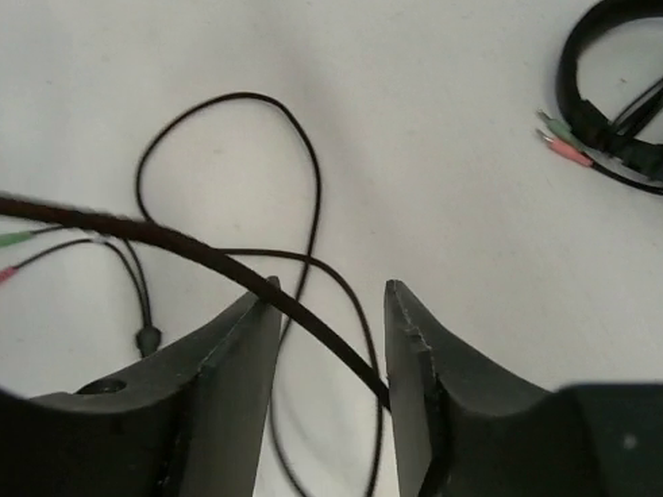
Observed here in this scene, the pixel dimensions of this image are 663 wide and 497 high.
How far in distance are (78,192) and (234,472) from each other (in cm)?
36.9

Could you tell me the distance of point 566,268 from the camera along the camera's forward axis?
1.183ft

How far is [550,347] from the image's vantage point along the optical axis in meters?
0.343

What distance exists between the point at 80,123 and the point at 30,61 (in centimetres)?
8.7

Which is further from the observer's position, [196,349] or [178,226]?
[178,226]

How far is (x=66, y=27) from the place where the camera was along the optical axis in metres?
0.469

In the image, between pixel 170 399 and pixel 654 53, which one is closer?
pixel 170 399

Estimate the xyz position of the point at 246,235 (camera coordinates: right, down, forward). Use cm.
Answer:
(-6.1, -0.9, 38.6)

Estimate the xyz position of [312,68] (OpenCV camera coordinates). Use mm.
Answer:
(-15, -149, 435)

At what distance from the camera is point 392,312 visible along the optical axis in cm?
12.3

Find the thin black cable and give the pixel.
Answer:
(192, 247)

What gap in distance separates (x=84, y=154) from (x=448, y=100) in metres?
0.291

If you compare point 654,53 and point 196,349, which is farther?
point 654,53

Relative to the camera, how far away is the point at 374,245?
37.7 centimetres

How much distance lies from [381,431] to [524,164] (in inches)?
8.65

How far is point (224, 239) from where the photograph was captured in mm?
386

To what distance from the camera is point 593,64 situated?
41.8 centimetres

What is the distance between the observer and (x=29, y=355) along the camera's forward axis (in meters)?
0.366
